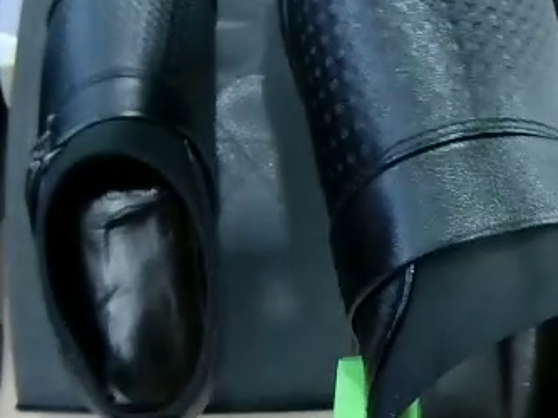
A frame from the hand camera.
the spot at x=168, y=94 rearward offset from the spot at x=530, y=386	0.086 m
